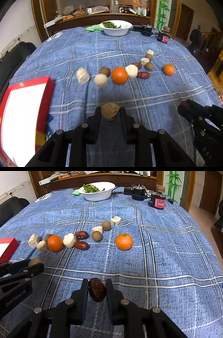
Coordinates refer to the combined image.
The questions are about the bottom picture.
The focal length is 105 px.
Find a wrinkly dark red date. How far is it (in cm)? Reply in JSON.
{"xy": [97, 291], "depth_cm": 10.5}
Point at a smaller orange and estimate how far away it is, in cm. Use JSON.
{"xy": [124, 241], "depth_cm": 16.8}
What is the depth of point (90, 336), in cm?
9.8
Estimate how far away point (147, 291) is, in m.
0.127
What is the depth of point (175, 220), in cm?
21.6
